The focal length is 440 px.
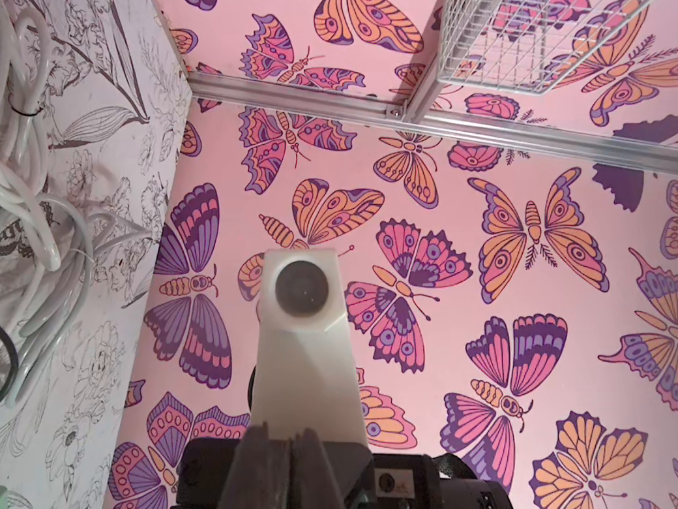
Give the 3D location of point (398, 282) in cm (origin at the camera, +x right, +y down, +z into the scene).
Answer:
(9.5, 4.1, 77.8)

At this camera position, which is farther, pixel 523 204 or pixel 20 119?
pixel 523 204

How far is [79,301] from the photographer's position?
0.41 metres

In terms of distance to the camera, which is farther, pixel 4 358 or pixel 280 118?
pixel 280 118

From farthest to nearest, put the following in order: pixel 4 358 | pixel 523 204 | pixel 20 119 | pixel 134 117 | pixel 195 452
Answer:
1. pixel 523 204
2. pixel 134 117
3. pixel 4 358
4. pixel 20 119
5. pixel 195 452

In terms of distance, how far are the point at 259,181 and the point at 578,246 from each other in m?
0.56

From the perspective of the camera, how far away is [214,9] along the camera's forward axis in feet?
1.87

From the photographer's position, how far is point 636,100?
69.6 cm

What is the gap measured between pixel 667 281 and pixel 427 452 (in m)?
0.49

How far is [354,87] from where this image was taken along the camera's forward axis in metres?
0.75

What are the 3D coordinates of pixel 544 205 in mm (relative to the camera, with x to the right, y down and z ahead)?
(353, -85, 818)

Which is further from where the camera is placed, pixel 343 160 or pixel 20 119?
pixel 343 160

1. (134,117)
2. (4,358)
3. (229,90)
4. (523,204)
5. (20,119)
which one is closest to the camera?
(20,119)

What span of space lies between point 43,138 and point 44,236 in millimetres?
76

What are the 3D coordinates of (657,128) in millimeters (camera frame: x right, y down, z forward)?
(508, -196, 767)

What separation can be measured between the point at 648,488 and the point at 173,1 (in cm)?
99.1

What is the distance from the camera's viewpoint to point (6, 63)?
25.1 centimetres

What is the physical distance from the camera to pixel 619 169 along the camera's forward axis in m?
0.84

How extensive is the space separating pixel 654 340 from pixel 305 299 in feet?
2.70

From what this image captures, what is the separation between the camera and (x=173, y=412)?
71.9 centimetres

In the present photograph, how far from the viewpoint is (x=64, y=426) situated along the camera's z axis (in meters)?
0.49

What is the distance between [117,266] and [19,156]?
0.883 ft

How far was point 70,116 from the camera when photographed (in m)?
0.38
